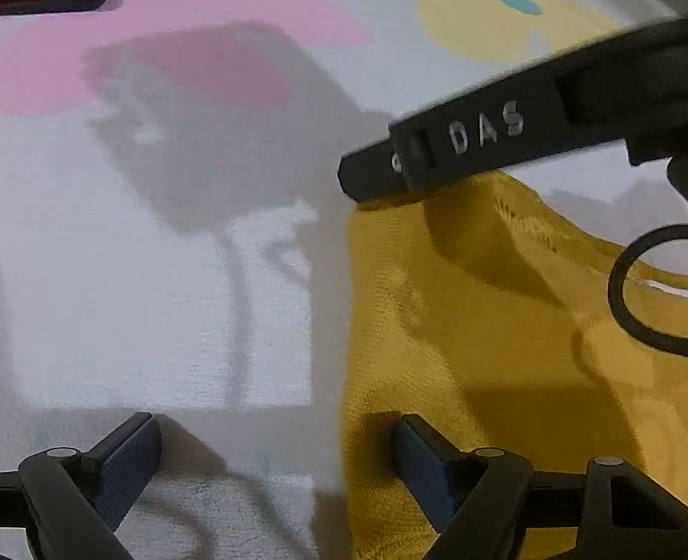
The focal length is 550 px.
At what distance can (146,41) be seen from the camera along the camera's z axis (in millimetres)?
232

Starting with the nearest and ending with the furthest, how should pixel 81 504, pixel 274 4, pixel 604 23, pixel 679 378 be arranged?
pixel 81 504, pixel 679 378, pixel 274 4, pixel 604 23

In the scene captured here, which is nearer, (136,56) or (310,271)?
(310,271)

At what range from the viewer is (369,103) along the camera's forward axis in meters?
0.253

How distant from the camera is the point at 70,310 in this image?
0.151 meters

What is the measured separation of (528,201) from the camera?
241mm

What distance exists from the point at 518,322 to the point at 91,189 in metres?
0.163

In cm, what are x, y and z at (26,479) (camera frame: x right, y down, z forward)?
(-5.6, 3.5, 8.0)

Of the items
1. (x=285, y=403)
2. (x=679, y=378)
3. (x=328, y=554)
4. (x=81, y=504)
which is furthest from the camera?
(x=679, y=378)

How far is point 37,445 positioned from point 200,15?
0.225 meters

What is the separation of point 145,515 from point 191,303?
67mm

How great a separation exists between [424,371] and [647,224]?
0.199 metres

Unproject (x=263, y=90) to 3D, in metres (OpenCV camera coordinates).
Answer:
(-0.035, -0.085, 0.234)

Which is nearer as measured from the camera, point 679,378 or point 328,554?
point 328,554

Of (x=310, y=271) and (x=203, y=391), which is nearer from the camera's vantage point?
(x=203, y=391)

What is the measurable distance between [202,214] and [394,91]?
131mm

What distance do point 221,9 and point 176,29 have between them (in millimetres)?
34

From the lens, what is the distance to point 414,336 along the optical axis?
179 millimetres

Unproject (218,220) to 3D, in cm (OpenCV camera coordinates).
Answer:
(-4.4, -2.1, 18.7)

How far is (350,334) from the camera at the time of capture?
176mm

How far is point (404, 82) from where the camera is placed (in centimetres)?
27.3

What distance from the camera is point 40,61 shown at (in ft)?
0.675

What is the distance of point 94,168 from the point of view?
0.600ft
